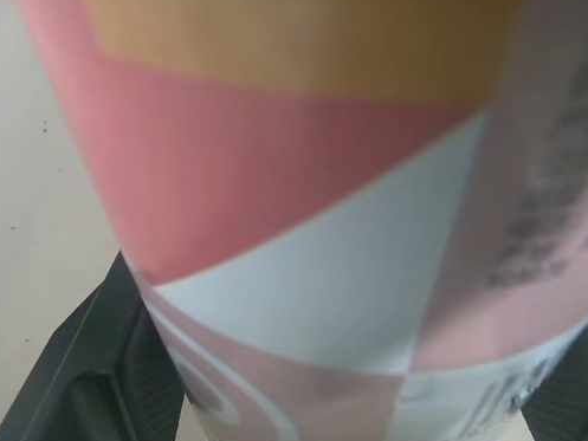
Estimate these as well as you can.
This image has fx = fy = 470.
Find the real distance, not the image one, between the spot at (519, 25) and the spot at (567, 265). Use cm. 2.9 centimetres
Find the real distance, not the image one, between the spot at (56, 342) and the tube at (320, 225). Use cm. 4.1 centimetres
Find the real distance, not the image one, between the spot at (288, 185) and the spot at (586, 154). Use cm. 2.7 centimetres
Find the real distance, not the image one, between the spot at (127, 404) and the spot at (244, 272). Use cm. 2.6 centimetres
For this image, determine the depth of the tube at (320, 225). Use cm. 4.6 centimetres
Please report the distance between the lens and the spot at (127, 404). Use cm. 6.1 centimetres
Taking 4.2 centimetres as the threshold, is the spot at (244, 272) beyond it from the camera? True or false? True
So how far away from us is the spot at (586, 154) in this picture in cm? 4.1 centimetres
